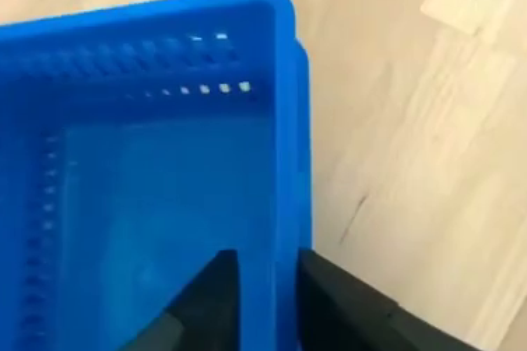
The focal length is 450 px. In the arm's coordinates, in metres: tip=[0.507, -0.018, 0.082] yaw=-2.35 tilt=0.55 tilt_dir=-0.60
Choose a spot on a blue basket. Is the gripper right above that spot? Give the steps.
Blue basket: at (112, 146)
Spot straight below the gripper: (271, 276)
Gap right in the image ≈ -0.065 m
Gap up in the image ≈ 0.053 m
Image right, in the arm's axes = (cos(yaw), sin(yaw)) = (cos(-2.35), sin(-2.35)) = (-0.703, -0.711)
Image up, in the arm's axes = (-sin(yaw), cos(yaw)) = (0.711, -0.703)
Move = gap right × image right + gap up × image up = -0.065 × (-0.703, -0.711) + 0.053 × (0.711, -0.703) = (0.083, 0.009) m
New position = tip + move = (0.507, -0.018) + (0.083, 0.009) = (0.590, -0.009) m
Length of the move = √(0.083² + 0.009²) = 0.083 m
Lined up (within 0.02 m)? 0.083 ≥ 0.02, so no
